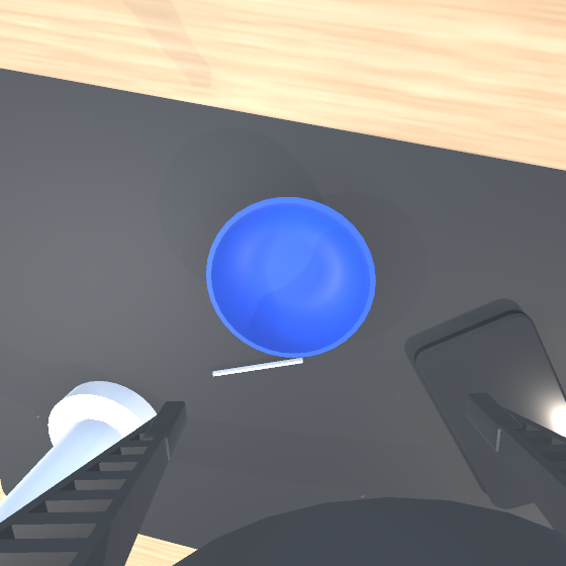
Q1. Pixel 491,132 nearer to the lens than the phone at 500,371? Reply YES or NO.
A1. YES

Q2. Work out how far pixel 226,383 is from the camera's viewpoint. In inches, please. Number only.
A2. 10.5

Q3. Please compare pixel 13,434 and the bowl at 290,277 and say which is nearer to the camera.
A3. bowl at 290,277

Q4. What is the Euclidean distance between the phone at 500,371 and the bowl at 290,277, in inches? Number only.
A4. 5.8

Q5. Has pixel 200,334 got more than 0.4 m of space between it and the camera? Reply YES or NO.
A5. NO

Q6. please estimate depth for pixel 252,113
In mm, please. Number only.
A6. 201

